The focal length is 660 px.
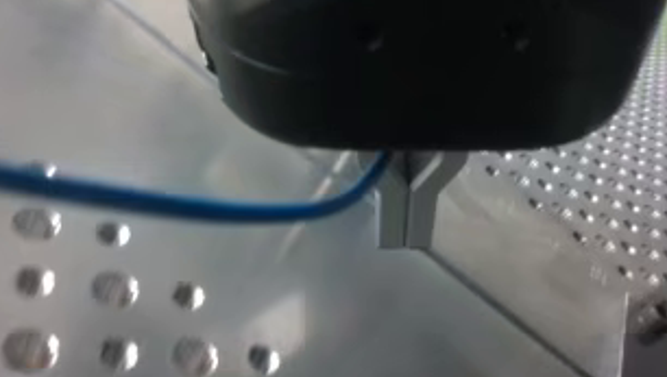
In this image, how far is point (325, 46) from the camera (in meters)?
0.079

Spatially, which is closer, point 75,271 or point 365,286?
point 75,271

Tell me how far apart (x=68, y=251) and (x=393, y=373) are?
72 millimetres

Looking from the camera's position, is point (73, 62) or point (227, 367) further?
point (73, 62)

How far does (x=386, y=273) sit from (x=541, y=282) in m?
0.062

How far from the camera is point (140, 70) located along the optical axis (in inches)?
7.22

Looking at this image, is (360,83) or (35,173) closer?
(360,83)

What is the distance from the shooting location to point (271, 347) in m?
0.135

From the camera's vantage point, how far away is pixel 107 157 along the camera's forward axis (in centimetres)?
15.2

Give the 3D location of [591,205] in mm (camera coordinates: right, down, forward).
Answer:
(105, 7, 267)

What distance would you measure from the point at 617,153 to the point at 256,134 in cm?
22.0

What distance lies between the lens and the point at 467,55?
3.14 inches

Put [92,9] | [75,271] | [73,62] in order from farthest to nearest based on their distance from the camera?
[92,9]
[73,62]
[75,271]

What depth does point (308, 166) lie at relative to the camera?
189 mm

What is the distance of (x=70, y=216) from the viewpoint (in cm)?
13.5

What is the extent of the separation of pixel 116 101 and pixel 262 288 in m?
0.063

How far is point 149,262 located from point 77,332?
22 millimetres

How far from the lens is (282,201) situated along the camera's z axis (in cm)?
17.2

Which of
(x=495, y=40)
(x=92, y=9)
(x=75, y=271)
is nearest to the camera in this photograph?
(x=495, y=40)

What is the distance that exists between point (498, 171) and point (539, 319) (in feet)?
0.239

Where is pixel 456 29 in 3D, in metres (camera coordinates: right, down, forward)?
(0.014, -0.019, 0.077)

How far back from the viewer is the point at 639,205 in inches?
11.54

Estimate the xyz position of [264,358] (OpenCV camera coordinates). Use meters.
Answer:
(-0.014, 0.034, 0.132)
